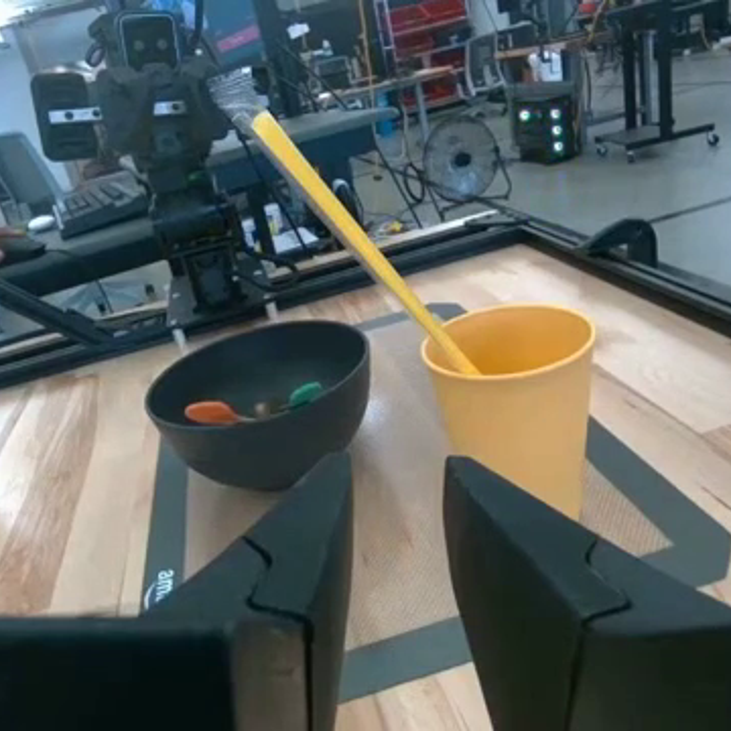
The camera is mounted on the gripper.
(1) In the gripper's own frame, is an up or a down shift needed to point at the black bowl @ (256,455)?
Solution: down
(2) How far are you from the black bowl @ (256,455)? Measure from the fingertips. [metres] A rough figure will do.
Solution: 0.27
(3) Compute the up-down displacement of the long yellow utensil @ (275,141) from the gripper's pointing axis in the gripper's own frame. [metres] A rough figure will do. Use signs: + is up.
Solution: +0.05
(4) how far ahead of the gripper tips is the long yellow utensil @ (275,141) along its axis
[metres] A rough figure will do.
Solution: 0.11
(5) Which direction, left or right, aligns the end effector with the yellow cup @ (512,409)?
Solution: right
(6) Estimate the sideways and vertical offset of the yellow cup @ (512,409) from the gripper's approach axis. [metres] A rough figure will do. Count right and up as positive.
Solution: +0.06, -0.06
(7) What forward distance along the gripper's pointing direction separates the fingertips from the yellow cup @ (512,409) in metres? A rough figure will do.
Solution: 0.17
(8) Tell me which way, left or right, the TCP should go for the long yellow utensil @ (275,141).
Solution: left
